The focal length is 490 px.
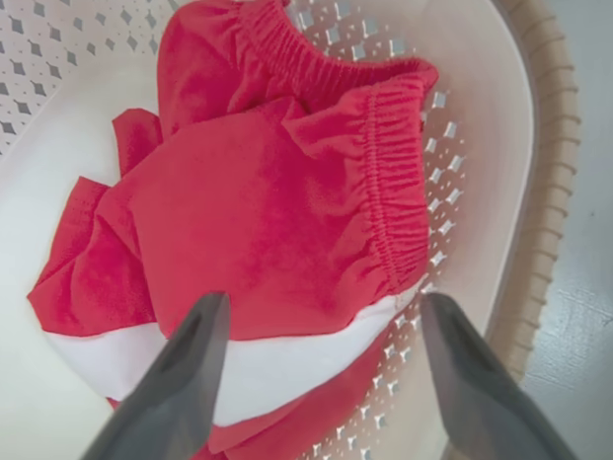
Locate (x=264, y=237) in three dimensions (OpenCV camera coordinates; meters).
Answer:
(-0.015, 0.003, 0.171)

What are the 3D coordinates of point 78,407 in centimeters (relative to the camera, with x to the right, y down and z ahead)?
(-11.8, 9.2, 25.3)

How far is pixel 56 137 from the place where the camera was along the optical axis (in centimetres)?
25.5

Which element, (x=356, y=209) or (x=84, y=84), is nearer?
(x=356, y=209)

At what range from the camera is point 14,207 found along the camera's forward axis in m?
0.258

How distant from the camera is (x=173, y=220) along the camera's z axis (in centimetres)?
18.4

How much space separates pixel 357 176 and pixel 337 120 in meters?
0.018

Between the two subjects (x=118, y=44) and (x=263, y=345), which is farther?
(x=118, y=44)

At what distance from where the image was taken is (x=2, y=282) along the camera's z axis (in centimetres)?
26.1

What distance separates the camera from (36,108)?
0.793 feet

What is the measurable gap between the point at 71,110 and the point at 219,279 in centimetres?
14.1

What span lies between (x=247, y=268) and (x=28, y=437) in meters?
0.172

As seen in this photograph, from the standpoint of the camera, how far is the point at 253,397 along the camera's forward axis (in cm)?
16.7

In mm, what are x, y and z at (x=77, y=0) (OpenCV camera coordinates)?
(-93, -93, 201)

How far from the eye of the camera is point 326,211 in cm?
16.0

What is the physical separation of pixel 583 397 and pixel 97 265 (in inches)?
9.53

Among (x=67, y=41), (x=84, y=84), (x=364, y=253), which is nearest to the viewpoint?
(x=364, y=253)

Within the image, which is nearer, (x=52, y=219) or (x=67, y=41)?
(x=67, y=41)

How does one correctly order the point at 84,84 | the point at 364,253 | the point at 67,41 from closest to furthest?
the point at 364,253 → the point at 67,41 → the point at 84,84

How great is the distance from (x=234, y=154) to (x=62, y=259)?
0.120 metres

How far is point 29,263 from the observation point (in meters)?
0.263

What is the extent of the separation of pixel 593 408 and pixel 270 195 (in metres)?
0.199

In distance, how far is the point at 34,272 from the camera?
0.861 feet
